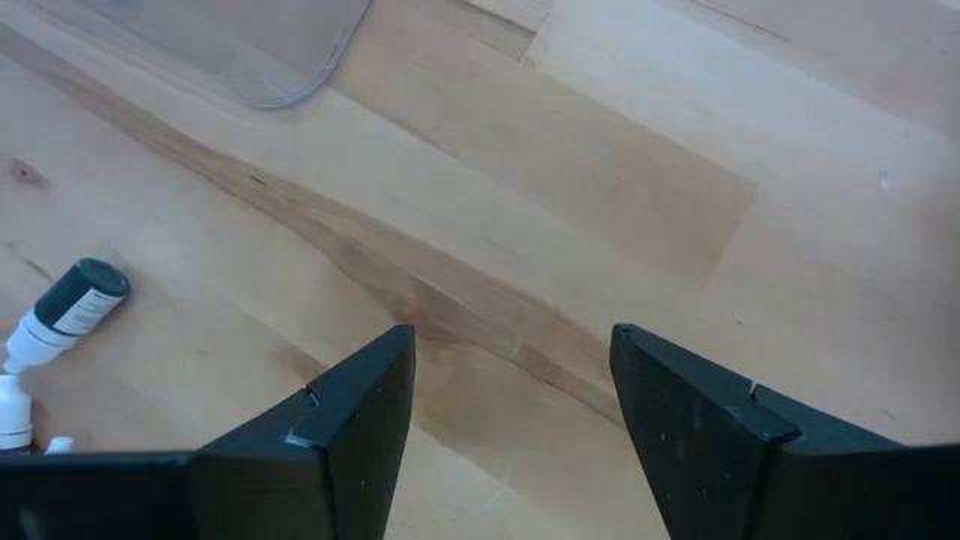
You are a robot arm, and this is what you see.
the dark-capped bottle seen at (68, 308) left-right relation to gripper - Left
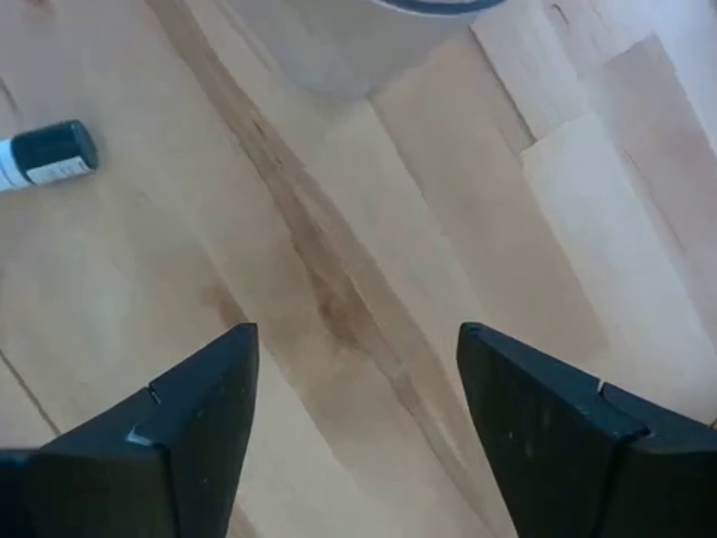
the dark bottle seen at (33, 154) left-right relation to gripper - Left
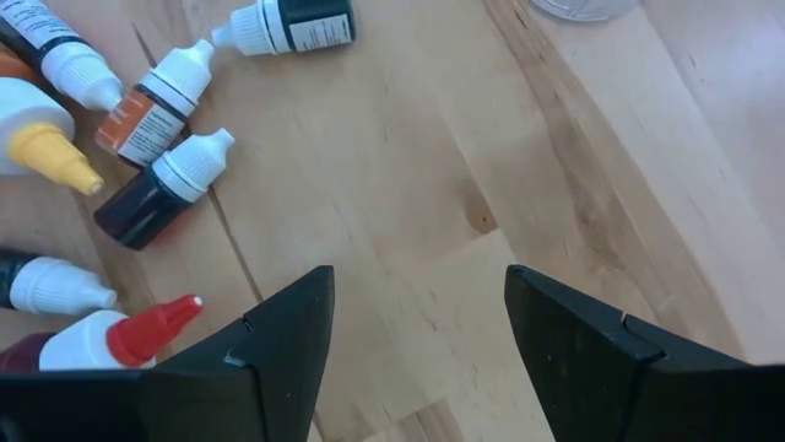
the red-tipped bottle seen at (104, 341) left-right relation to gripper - Left
